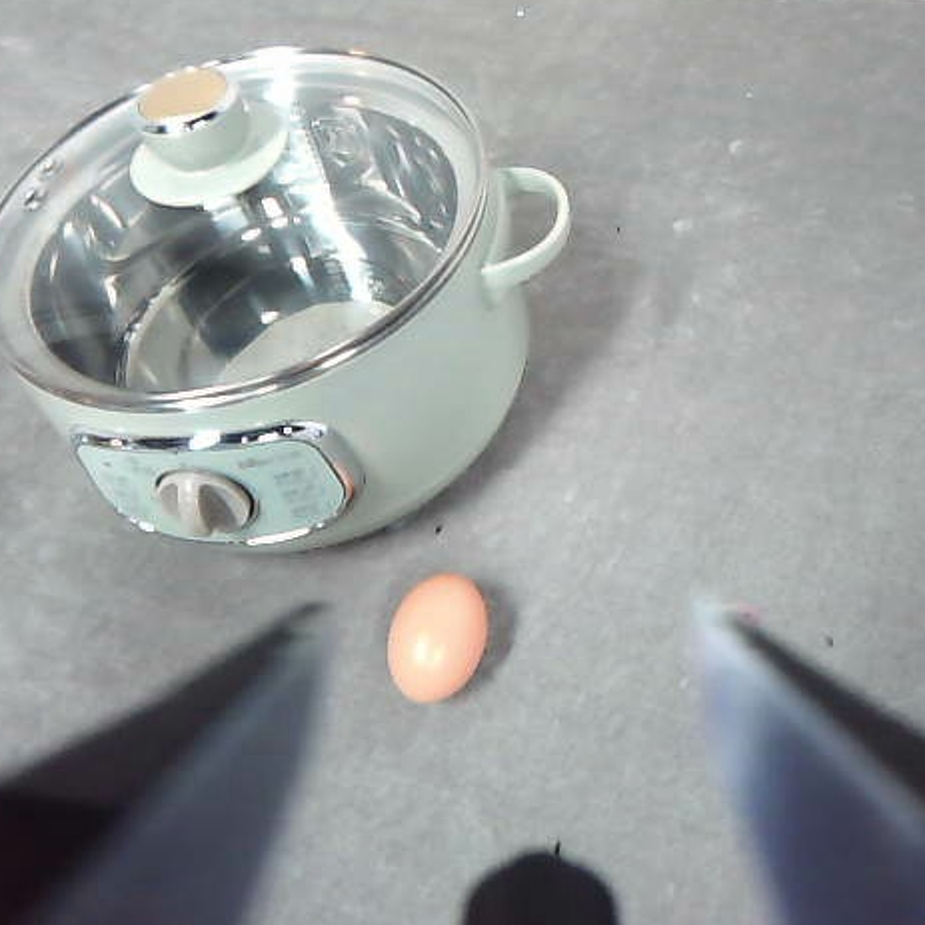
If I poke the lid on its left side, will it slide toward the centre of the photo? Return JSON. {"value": "yes"}
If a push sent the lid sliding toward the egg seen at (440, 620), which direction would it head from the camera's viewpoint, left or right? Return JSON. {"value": "right"}
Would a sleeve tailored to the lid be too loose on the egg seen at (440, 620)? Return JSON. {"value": "yes"}
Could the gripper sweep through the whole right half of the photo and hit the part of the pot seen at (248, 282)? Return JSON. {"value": "no"}
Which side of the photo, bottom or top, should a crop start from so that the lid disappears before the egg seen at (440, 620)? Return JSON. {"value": "top"}
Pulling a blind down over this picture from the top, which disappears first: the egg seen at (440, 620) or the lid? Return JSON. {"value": "the lid"}
